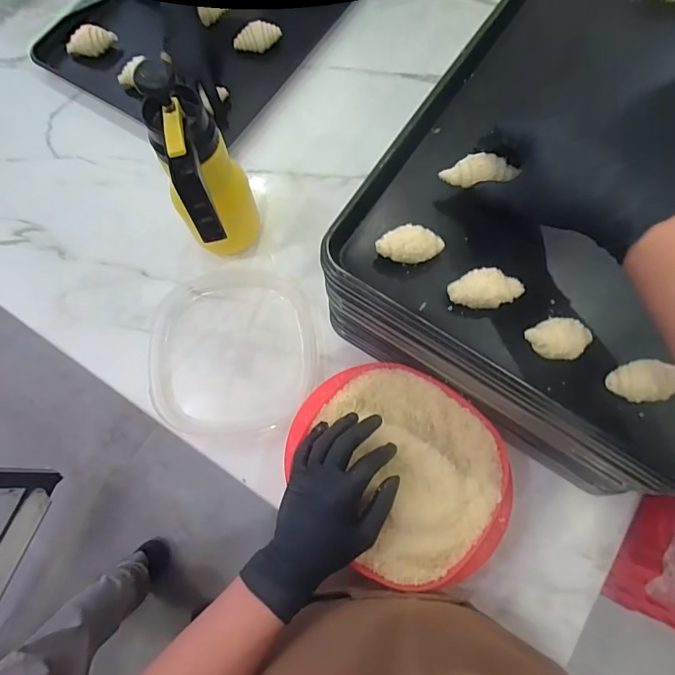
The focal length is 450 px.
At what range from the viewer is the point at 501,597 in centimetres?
52.8

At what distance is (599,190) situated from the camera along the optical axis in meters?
0.340

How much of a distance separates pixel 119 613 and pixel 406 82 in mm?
1358

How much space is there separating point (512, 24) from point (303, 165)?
0.326 metres

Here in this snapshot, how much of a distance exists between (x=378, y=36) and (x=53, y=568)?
5.662ft

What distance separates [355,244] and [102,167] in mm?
496

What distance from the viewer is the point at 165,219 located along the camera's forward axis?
26.82 inches

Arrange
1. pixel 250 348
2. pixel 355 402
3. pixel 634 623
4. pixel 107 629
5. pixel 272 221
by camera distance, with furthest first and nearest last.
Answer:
1. pixel 634 623
2. pixel 107 629
3. pixel 272 221
4. pixel 250 348
5. pixel 355 402

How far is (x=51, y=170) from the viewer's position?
706mm

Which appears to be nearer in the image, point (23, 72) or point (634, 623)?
point (23, 72)

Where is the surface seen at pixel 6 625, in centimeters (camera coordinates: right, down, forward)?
(-101.7, 88.4, 139.4)

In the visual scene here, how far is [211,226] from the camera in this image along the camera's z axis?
1.619 ft

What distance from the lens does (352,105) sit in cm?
72.8

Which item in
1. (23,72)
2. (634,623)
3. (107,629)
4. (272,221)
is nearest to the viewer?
(272,221)

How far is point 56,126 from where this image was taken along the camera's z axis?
2.404ft

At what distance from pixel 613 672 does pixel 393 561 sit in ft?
4.579

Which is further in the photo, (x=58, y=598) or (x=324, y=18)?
(x=58, y=598)

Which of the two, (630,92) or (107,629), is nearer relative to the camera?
(630,92)

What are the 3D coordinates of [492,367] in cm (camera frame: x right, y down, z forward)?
(13.7, 2.6, 39.8)

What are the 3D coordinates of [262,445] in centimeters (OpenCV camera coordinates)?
(-9.6, 13.7, 57.5)

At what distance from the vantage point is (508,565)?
53.8 cm

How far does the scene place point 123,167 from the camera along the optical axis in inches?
28.10

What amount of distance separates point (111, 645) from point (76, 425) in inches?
26.51
